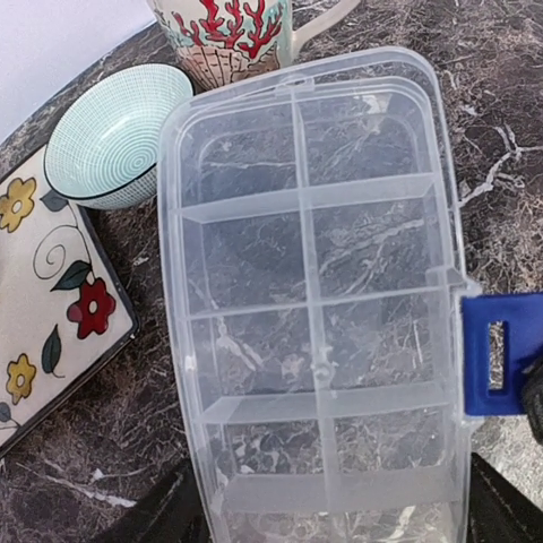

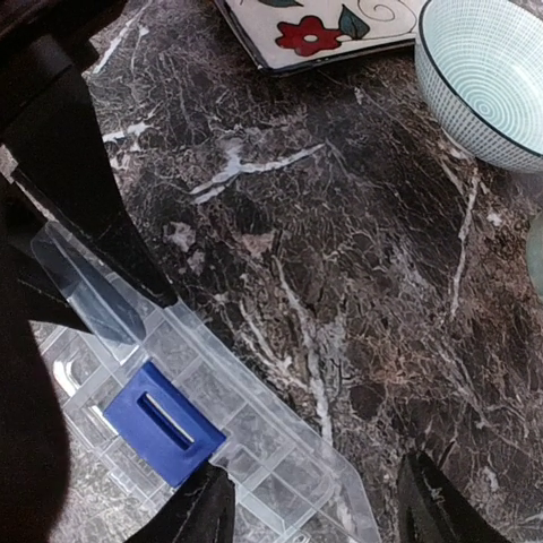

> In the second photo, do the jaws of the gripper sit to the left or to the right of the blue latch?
Right
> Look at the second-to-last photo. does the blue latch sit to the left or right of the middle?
Right
